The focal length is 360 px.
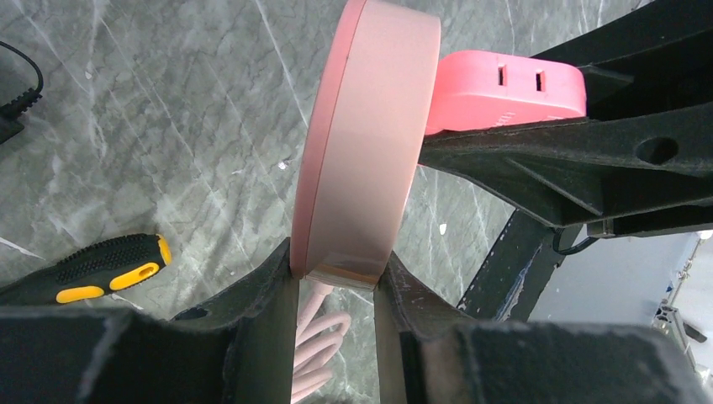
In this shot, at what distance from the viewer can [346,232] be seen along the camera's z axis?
9.5 cm

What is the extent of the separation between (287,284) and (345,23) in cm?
7.2

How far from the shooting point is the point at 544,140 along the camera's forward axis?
121mm

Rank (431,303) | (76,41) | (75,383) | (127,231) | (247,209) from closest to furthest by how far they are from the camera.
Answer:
(75,383) < (431,303) < (76,41) < (127,231) < (247,209)

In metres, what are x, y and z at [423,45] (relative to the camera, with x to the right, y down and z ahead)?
(0.017, -0.040, 0.091)

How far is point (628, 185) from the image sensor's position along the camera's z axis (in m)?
0.134

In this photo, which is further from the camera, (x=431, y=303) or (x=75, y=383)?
(x=431, y=303)

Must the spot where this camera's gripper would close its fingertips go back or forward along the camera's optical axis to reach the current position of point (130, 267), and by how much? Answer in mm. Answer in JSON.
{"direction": "forward", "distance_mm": 26}

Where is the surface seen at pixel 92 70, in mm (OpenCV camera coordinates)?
(-129, -66, 176)

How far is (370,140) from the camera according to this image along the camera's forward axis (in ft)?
0.284

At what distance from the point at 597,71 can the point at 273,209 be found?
0.184m

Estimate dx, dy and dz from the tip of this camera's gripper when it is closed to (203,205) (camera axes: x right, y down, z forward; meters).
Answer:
(-0.084, -0.017, 0.064)

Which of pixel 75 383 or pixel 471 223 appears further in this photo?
pixel 471 223

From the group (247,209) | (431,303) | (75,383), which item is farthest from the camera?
(247,209)

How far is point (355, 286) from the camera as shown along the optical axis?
0.312 ft

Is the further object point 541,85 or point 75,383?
point 541,85

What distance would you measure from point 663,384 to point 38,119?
229mm

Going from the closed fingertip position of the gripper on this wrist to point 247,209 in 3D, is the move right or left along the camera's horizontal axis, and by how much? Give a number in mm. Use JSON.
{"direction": "left", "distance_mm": 62}

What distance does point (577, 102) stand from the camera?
0.379 ft

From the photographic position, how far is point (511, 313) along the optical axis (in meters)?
0.396

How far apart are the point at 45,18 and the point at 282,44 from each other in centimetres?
11.4

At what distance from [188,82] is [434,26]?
0.154m

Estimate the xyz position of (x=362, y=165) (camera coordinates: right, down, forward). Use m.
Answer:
(0.002, -0.009, 0.088)

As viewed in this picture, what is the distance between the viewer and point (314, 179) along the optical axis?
3.51 inches

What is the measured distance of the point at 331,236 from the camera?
96 mm

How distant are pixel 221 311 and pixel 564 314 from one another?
50.6 cm

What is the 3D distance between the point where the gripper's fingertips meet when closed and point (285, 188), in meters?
0.102
